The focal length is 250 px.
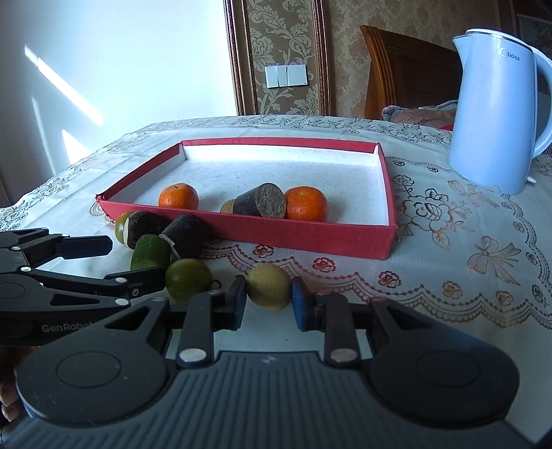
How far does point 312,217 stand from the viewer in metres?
0.212

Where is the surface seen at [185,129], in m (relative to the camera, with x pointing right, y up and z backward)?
(-0.223, 0.241, -0.641)

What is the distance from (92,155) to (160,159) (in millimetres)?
422

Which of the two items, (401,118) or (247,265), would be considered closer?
(247,265)

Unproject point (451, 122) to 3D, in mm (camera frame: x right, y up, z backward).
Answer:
(823, 430, -879)

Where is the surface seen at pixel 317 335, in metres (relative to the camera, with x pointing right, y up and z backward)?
(0.030, -0.072, -0.145)

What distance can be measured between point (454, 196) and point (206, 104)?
36.53 inches

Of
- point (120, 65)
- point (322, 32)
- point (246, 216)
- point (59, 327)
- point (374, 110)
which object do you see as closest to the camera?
point (59, 327)

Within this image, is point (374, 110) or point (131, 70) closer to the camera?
point (131, 70)

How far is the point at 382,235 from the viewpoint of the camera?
0.577ft

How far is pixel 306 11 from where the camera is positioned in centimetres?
79.8

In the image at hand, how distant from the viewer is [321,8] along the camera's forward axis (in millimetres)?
798

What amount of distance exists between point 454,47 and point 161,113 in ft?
6.206

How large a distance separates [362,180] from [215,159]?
23.0 cm

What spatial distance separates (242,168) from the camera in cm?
36.2

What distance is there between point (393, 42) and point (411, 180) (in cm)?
113.5

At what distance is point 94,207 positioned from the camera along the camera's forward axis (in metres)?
0.325

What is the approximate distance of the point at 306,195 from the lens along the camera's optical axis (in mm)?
217

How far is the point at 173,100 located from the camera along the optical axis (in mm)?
892

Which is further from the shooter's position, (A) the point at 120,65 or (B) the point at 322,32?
(B) the point at 322,32

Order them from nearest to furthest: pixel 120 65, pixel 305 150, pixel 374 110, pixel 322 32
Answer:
pixel 305 150 → pixel 120 65 → pixel 322 32 → pixel 374 110

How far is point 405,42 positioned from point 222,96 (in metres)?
1.000

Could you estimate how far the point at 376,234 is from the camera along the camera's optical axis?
0.177 m
